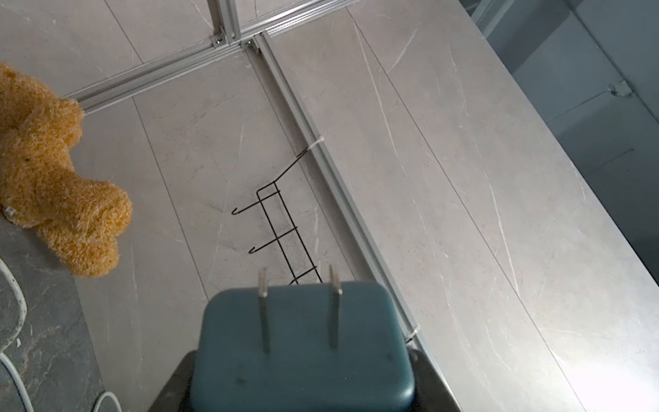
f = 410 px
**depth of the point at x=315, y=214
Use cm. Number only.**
78.9

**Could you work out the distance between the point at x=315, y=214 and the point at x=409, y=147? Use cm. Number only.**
22.9

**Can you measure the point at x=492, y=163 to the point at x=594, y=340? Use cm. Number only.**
33.3

